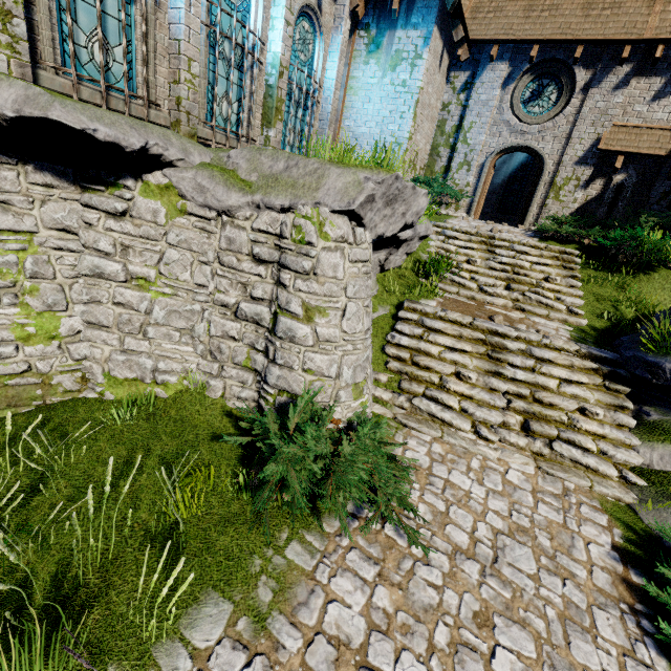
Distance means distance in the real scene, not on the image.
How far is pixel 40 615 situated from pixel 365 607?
291cm

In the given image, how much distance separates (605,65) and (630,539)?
14.2 meters

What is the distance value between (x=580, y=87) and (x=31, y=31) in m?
15.0

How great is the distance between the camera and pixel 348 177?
499 centimetres

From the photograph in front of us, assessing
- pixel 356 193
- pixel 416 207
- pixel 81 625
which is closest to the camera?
pixel 81 625

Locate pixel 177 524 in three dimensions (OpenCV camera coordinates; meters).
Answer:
(-1.78, 2.14, 3.79)

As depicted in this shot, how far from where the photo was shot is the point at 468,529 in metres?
4.64

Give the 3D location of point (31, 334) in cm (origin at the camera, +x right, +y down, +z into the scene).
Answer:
(-446, -1, 493)

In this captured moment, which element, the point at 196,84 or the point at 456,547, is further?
the point at 196,84

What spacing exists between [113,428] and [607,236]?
1341cm

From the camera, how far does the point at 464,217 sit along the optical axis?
12.9 m

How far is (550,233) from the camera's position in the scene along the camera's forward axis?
452 inches

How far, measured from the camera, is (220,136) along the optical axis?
27.4 feet

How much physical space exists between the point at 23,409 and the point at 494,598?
22.8 ft

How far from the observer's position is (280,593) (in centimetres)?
339

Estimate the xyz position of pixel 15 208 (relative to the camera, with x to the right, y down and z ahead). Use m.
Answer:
(-4.34, -1.73, 4.55)

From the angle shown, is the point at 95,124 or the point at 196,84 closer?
the point at 95,124

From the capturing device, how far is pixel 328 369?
16.4ft

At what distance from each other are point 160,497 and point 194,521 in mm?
557

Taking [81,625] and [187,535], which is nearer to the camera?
[81,625]

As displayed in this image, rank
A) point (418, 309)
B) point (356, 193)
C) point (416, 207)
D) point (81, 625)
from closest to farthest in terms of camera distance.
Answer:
point (81, 625)
point (356, 193)
point (416, 207)
point (418, 309)

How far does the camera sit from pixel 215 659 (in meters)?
2.83

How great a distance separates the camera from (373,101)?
39.2 feet
